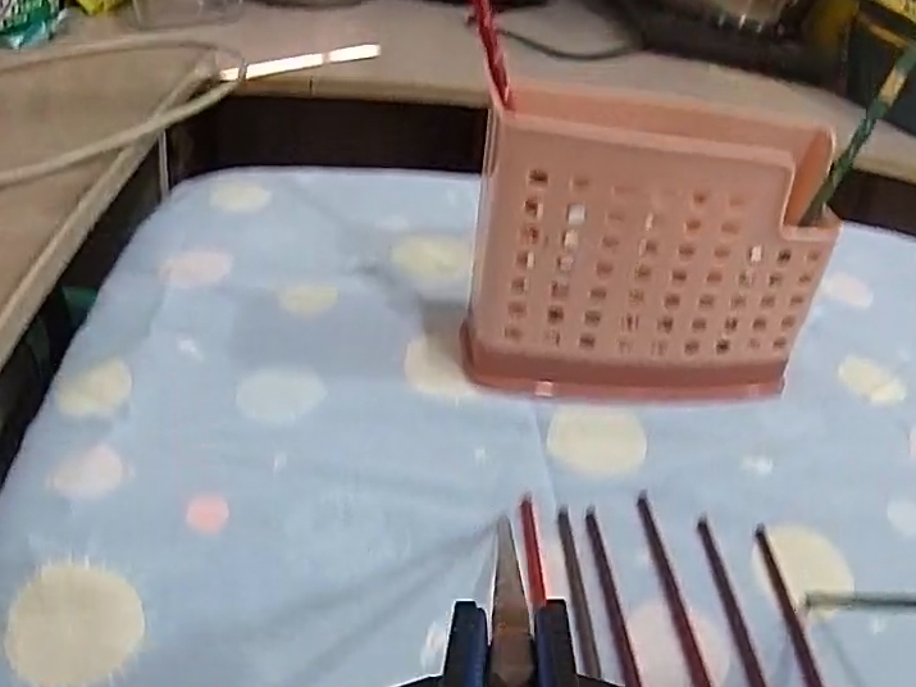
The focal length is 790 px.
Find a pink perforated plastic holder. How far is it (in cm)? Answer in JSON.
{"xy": [638, 265], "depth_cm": 37.0}
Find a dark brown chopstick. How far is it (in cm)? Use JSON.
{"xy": [746, 647], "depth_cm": 30.8}
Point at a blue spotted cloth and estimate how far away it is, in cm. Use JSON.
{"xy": [261, 485], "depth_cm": 34.1}
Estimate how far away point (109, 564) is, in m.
0.30
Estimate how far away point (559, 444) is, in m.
0.39
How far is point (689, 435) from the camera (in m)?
0.40
